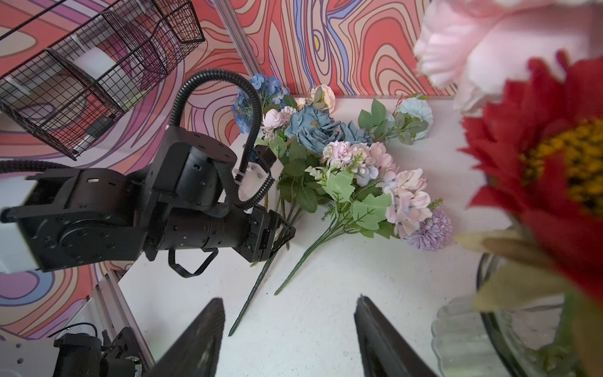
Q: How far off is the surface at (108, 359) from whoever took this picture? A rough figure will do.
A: Depth: 14 in.
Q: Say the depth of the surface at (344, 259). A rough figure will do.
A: 14 in or so.
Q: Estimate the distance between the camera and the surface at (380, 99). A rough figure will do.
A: The depth is 21 in.
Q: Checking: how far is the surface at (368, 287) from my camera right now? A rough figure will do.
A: 12 in or so.
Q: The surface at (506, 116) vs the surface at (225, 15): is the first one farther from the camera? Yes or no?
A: no
